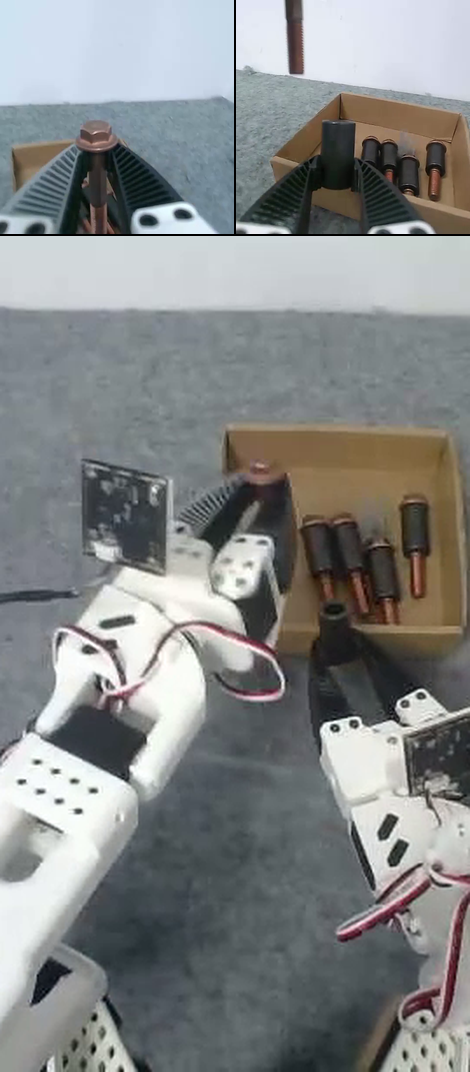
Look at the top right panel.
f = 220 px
the box at (398, 113)–the sleeve at (338, 155) distance - 180 mm.
the spot at pixel (287, 158) camera range - 200 mm.
lens-to-spot at pixel (283, 98) distance - 388 mm.
3D distance between the spot at pixel (283, 98) and the spot at pixel (287, 158) - 211 mm.
Distance (the spot at pixel (467, 12), the spot at pixel (393, 176)) - 292 mm.
